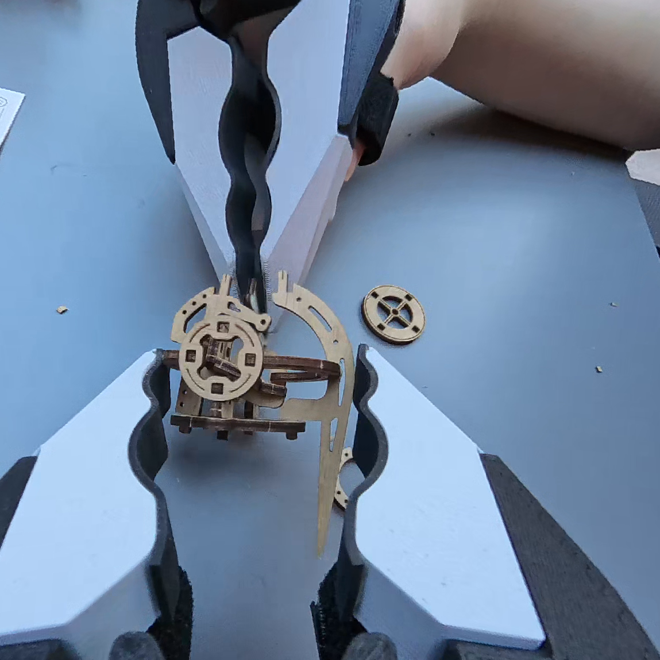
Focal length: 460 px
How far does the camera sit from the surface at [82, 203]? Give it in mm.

The camera is 192 mm from the surface at [82, 203].

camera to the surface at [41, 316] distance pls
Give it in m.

Its depth is about 0.160 m.

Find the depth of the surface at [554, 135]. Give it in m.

Looks like 0.343 m.

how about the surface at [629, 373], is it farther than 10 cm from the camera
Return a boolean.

True

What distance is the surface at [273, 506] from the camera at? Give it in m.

Roughly 0.153 m from the viewpoint.

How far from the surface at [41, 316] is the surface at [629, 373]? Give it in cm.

About 26.8 cm.

